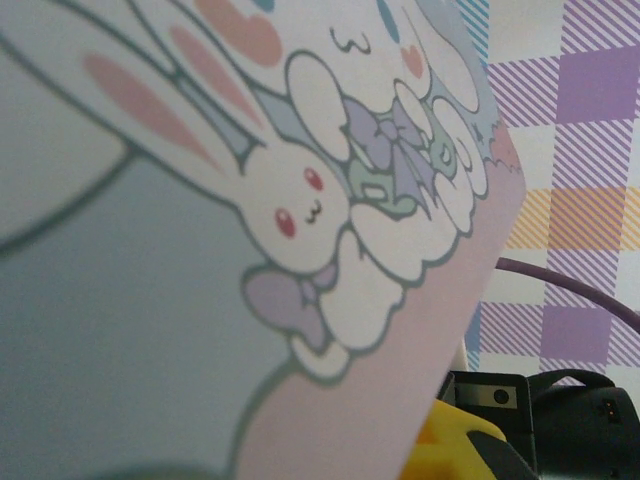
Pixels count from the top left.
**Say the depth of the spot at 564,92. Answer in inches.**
20.5

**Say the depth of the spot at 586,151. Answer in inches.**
20.8

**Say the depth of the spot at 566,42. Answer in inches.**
20.0

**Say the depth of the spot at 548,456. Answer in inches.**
7.9

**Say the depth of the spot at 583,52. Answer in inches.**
19.9

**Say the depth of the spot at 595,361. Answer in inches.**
23.0

